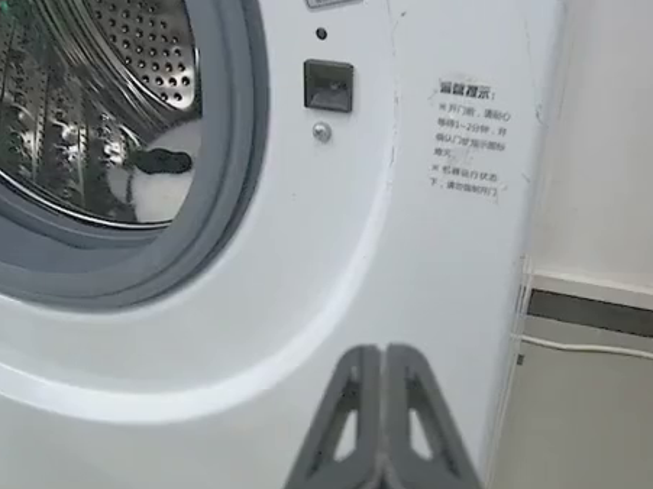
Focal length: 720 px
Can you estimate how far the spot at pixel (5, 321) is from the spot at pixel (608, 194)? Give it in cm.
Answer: It's about 66.0 centimeters.
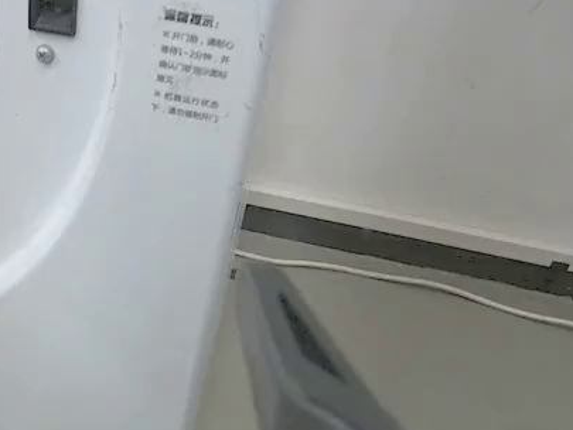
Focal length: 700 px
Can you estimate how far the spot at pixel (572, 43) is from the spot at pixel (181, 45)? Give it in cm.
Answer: It's about 63.8 centimeters.
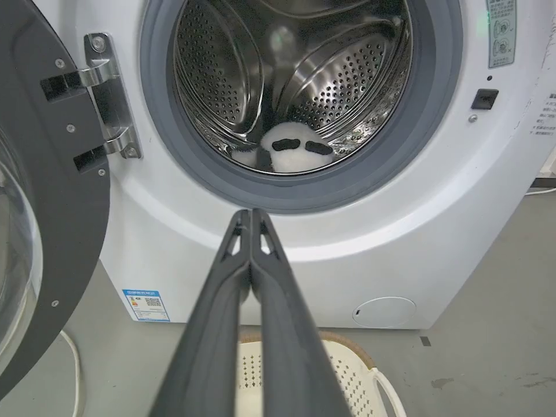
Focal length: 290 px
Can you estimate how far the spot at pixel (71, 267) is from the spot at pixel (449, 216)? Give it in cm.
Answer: It's about 47.4 centimeters.
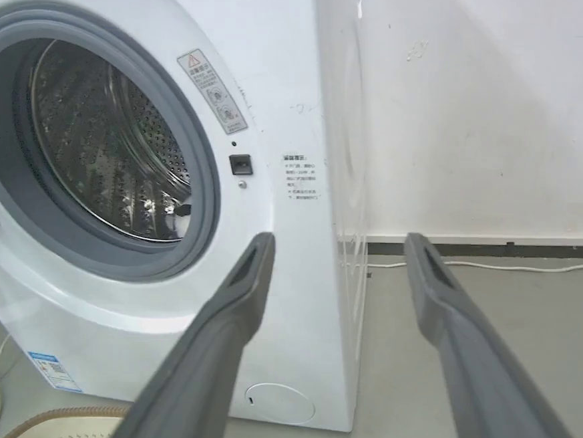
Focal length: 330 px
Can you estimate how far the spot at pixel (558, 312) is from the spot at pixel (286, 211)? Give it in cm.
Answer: It's about 72.0 centimeters.
